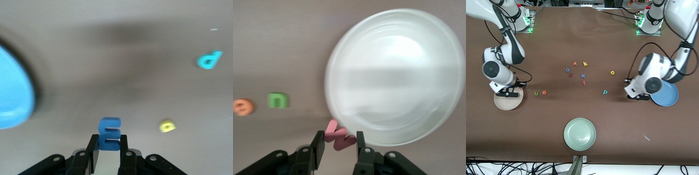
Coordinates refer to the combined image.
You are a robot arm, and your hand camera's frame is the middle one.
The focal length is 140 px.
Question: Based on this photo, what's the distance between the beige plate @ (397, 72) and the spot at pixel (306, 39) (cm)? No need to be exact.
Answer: ~14 centimeters.

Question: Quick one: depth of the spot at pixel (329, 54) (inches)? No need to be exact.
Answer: ~8 inches.

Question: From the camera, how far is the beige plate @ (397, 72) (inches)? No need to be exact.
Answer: ~9 inches.

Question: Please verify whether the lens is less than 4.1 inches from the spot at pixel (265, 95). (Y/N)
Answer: N.

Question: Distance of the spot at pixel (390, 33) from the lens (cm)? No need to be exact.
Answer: ~20 centimeters.

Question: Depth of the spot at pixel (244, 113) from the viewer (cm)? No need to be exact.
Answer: ~21 centimeters.

